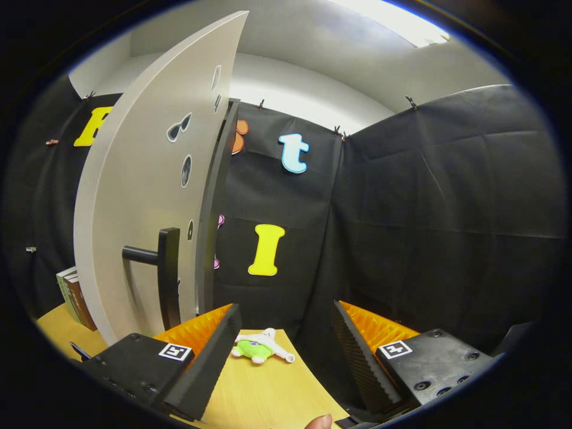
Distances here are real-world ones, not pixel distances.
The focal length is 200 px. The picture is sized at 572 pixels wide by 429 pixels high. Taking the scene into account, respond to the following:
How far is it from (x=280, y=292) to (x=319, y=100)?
1697 millimetres

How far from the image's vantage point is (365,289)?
0.776 m

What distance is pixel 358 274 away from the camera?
85.0cm

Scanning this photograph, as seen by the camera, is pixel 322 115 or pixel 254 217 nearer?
pixel 254 217

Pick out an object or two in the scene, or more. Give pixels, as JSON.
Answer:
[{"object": "open door", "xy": [140, 196]}]

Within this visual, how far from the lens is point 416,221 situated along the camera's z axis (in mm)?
626

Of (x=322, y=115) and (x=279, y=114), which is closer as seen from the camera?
(x=279, y=114)

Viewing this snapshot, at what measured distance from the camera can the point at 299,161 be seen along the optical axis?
112.9 centimetres

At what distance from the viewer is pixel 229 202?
93.9 cm

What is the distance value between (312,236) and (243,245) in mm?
422

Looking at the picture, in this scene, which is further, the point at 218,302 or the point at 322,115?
the point at 322,115

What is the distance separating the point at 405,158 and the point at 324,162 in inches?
22.75

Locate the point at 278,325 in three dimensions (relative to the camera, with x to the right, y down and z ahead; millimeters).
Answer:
(-47, 816, 1050)

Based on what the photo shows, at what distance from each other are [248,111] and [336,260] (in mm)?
1129

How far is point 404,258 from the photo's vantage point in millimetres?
636

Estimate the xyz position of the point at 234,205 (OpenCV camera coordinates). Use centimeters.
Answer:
(-26.3, -5.1, 95.2)

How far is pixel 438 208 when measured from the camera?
0.541 metres

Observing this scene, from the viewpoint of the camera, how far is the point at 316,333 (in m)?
0.973
